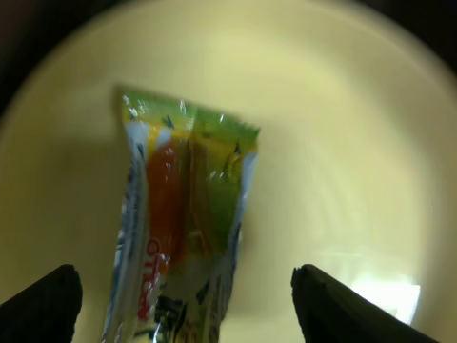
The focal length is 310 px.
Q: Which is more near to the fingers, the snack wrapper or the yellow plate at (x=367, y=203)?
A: the snack wrapper
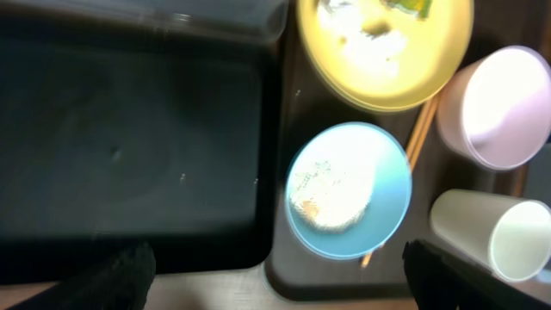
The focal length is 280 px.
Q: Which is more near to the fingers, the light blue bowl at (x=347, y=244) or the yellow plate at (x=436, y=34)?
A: the light blue bowl
